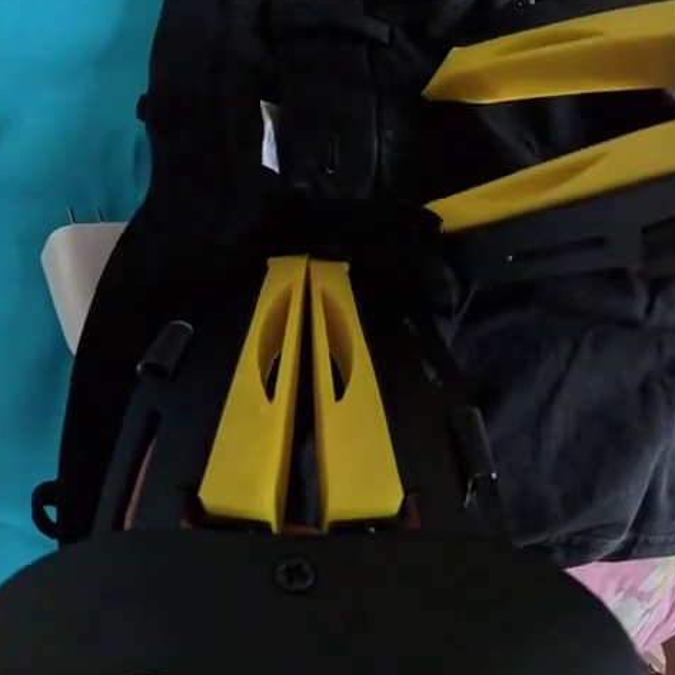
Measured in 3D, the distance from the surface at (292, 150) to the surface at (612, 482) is 0.214 m.
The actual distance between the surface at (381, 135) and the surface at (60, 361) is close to 0.171 m.
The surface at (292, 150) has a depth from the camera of 0.150 m.
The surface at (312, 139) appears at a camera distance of 0.149 m.
